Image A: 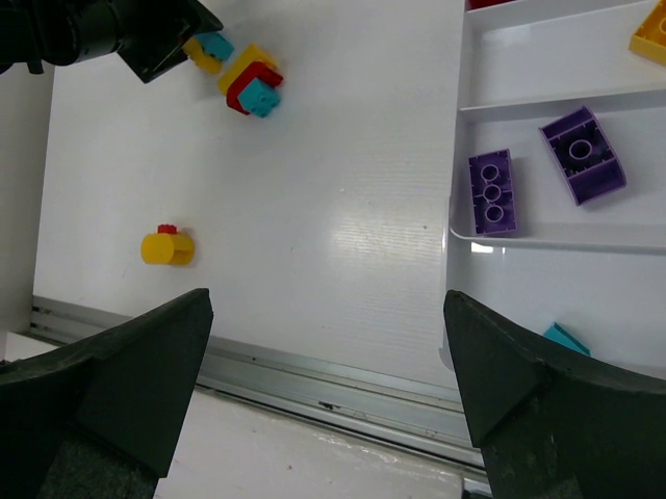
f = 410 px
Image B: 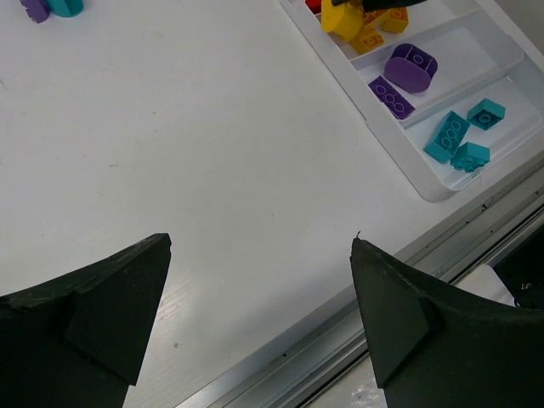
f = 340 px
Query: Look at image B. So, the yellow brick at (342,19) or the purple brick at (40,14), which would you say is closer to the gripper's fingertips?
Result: yellow brick
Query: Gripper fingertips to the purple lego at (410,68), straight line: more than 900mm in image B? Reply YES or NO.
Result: NO.
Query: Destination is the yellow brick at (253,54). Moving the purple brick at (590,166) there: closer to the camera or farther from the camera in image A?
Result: farther
